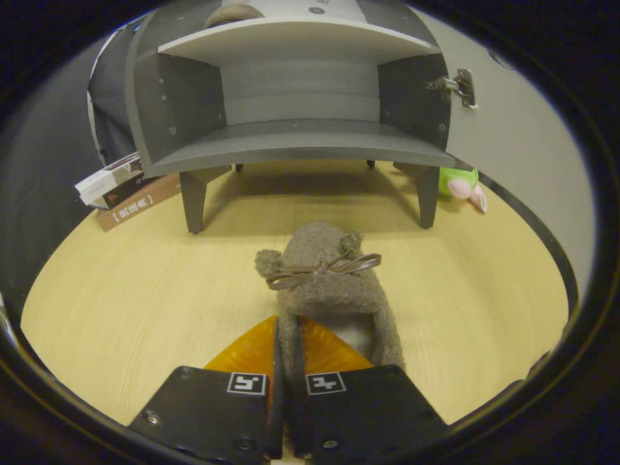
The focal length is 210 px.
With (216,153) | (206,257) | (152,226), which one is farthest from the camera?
(152,226)

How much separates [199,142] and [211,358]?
1.013 ft

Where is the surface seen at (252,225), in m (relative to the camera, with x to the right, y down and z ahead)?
(-0.087, -0.012, 0.306)

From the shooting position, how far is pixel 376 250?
0.852 ft

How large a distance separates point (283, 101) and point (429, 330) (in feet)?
1.698

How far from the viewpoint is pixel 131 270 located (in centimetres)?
20.3

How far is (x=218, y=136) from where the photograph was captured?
0.268m

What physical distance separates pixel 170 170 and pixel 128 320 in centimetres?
20.1

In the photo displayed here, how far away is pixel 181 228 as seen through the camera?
30.0 centimetres

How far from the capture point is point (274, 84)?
0.336m

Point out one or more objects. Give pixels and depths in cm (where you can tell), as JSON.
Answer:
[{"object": "cabinet", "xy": [290, 97], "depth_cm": 36.3}, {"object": "green toy", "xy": [462, 182]}]

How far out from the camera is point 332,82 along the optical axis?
0.340 m

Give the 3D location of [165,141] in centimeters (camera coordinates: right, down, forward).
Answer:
(-17.5, -13.4, 18.7)

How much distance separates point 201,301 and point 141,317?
76mm

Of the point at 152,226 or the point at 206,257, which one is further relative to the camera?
the point at 152,226

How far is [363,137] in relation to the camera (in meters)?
0.232

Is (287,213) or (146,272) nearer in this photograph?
(146,272)

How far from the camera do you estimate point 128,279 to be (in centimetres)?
18.6
